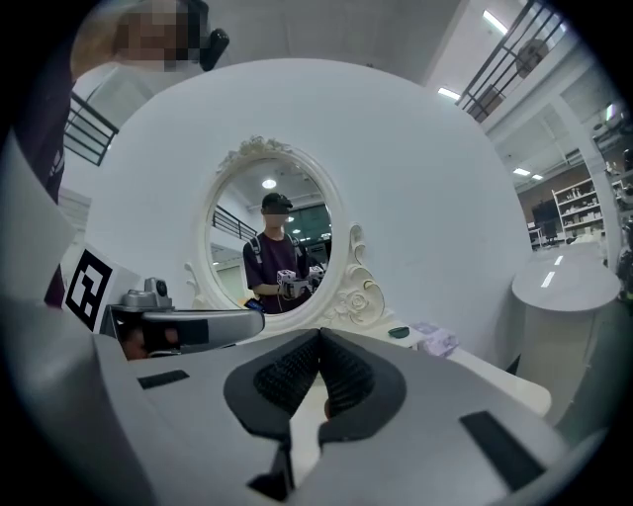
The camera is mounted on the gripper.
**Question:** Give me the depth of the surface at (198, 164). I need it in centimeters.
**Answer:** The depth is 46.3 cm.

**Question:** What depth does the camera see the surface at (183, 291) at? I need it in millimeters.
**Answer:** Somewhere near 425 mm.

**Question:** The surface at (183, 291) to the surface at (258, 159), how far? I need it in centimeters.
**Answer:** About 57.7 cm, straight-line.

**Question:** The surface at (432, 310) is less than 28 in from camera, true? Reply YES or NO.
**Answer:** YES

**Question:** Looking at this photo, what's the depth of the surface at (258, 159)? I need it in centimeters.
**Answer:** It's about 50.9 cm away.

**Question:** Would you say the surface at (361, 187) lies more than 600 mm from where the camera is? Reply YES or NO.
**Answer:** NO

